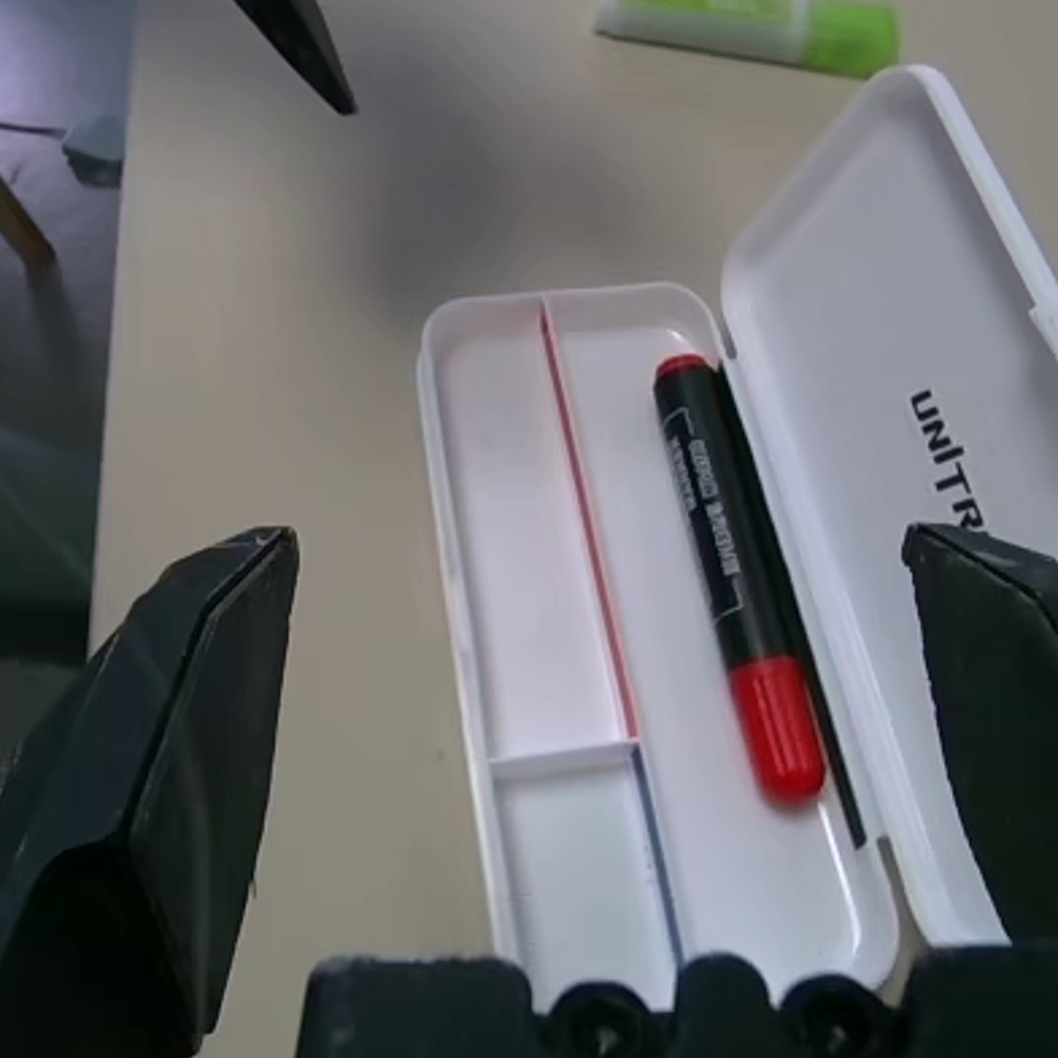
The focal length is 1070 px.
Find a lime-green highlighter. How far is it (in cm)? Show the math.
Location: (746, 17)
Opposite edges: (600, 1), (899, 46)
Span in the image = sqrt((899 - 600)**2 + (46 - 1)**2) = 302 px
Physical span ~ 10.7 cm
Distance = focal length * physical span / span in the image = 1070 * 10.7 / 302 = 37.9 cm
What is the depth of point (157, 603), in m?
0.097
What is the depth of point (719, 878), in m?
0.234
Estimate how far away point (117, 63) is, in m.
1.484
